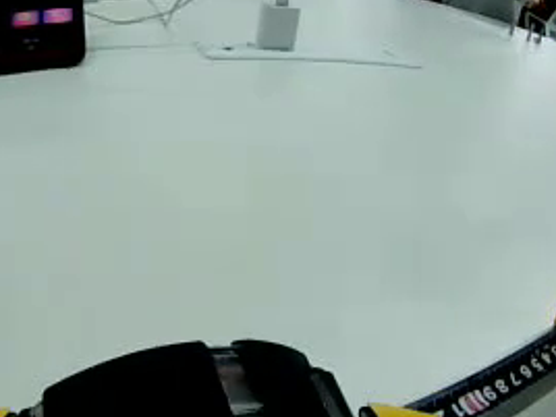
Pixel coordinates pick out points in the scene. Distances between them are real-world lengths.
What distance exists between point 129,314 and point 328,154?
0.197 m

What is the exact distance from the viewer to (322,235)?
0.256m

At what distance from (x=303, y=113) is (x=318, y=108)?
1.9cm

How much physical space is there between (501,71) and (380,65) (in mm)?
325

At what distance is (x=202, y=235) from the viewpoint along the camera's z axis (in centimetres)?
23.6

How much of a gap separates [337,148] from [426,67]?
33.2 centimetres

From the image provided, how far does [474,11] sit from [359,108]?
1.279 meters

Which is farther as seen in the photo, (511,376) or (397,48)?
(397,48)

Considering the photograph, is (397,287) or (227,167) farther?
(227,167)

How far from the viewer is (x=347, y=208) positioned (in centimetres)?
28.0

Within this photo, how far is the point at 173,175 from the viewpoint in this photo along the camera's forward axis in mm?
272

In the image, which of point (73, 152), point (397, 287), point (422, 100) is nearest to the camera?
point (397, 287)

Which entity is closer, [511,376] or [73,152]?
[511,376]

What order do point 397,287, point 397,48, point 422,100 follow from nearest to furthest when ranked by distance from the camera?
1. point 397,287
2. point 422,100
3. point 397,48

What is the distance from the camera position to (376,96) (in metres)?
0.444

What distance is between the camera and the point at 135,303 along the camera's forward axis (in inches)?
7.50

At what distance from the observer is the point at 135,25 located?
51.1 centimetres

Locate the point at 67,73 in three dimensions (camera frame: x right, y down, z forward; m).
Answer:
(-0.196, -0.131, 0.369)

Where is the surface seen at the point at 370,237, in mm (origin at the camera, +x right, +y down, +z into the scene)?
(56, 17, 262)

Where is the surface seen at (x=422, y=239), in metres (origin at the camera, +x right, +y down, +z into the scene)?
(0.093, 0.019, 0.270)

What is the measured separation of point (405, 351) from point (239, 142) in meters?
0.189

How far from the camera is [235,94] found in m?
0.381

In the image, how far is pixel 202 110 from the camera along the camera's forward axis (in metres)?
0.347
